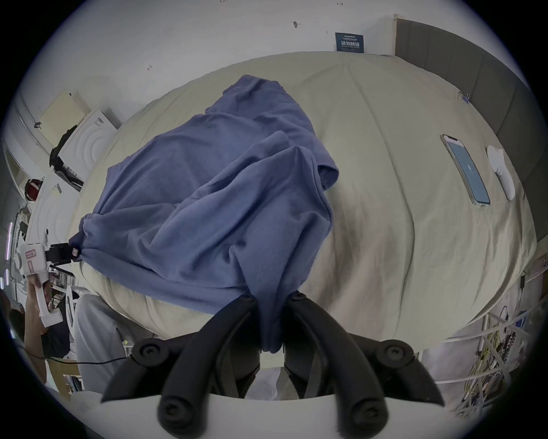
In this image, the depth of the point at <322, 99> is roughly 236 millimeters.
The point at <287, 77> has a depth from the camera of 313 millimeters.
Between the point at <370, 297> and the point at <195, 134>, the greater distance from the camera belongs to the point at <195, 134>.
